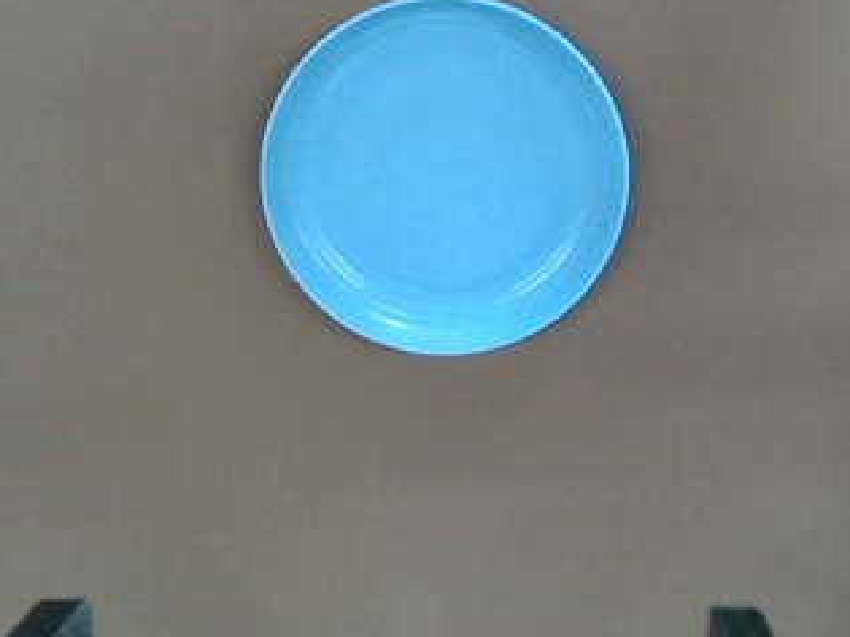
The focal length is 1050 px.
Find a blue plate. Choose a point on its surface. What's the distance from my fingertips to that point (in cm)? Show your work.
Where the fingertips would meet: at (410, 632), depth ≈ 16.4 cm
Blue plate: at (449, 174), depth ≈ 58.5 cm
Ahead = object depth - fingertip depth = 58.5 - 16.4 = 42.1 cm
Right of the fingertips ≈ -0.6 cm
Down from the fingertips ≈ -10.4 cm
Distance = √(ahead² + right² + down²) = √(42.1² + (-0.6)² + (-10.4)²) = 43.4 cm
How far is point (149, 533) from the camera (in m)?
0.65
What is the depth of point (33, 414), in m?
0.62
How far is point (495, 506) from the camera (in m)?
0.65
